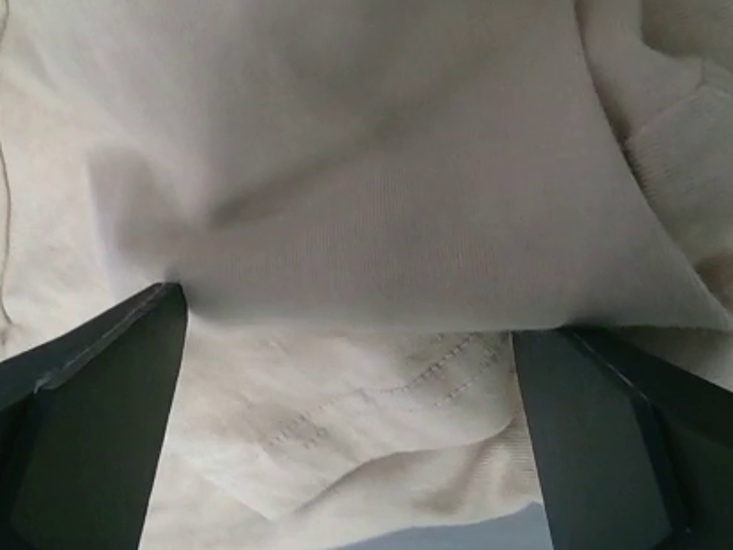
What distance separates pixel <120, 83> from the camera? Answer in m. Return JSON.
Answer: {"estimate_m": 0.154}
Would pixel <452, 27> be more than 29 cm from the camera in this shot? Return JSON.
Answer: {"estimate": false}
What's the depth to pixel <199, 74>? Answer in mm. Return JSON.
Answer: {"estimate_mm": 142}
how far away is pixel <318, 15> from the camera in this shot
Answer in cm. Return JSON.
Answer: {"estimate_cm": 12.7}
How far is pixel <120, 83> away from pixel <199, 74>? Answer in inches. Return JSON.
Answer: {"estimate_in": 1.0}
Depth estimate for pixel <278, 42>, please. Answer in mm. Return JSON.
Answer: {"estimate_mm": 132}
